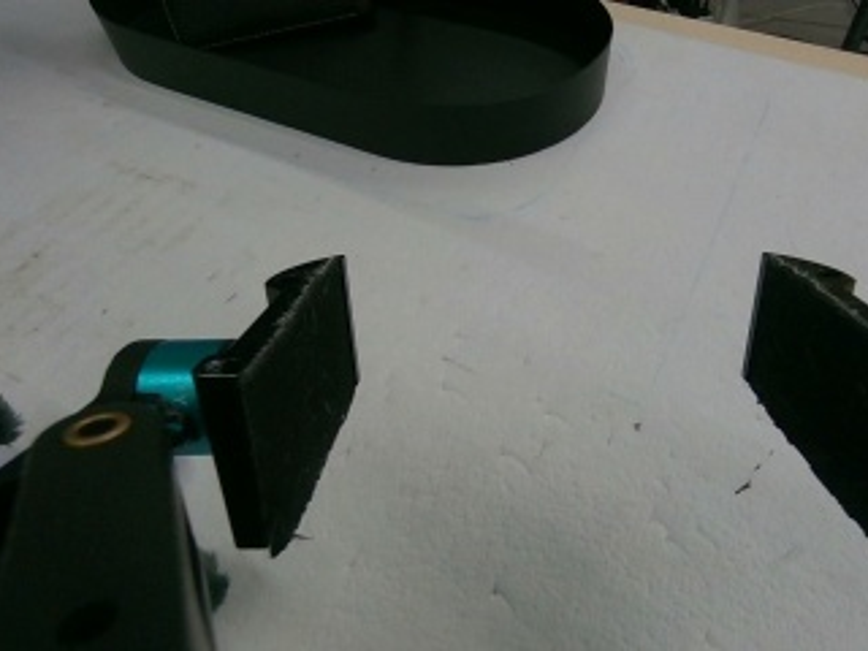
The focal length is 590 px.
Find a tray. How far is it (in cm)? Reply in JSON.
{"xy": [435, 82], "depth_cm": 31.1}
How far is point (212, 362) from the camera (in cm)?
7.4
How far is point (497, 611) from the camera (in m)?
0.145
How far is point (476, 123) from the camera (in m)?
0.248
